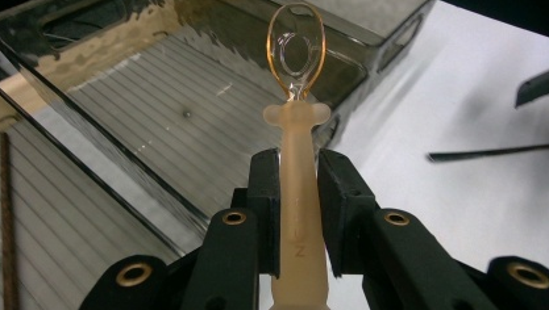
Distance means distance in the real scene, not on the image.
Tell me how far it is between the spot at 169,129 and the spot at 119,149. 10.6 cm
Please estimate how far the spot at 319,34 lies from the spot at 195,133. 16.4 cm
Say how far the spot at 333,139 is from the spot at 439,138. 11.6 cm
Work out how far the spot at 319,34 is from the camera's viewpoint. 12.7 cm
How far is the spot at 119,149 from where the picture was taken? 15.8 cm
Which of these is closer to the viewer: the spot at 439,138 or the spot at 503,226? The spot at 503,226
